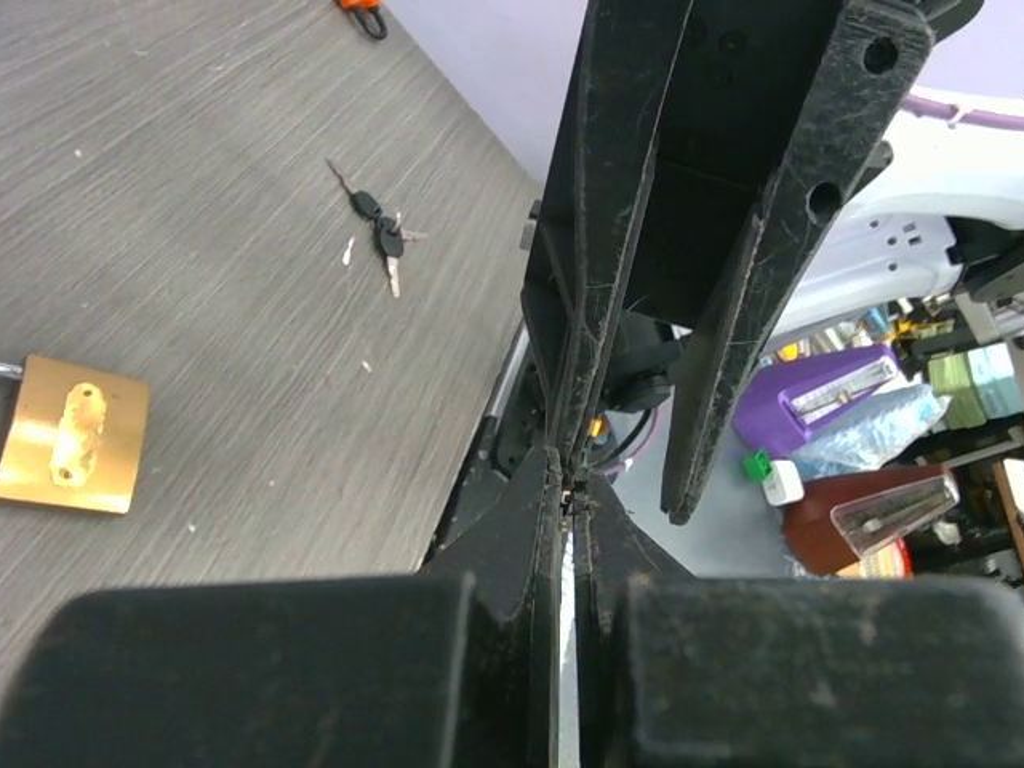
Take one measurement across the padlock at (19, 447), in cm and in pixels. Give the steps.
Real size ≈ 6.4 cm
Opposite edges: (13, 499), (31, 356)
Apparent size = √((31 - 13)² + (499 - 356)²) = 144 px
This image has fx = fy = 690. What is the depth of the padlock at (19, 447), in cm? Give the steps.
Distance = focal length × real size / apparent size = 690 × 6.4 / 144 = 30.7 cm
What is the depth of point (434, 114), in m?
0.646
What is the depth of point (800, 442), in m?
0.885
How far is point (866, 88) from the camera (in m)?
0.152
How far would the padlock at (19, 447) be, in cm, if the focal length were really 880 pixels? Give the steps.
Distance = focal length × real size / apparent size = 880 × 6.4 / 144 = 39.1 cm
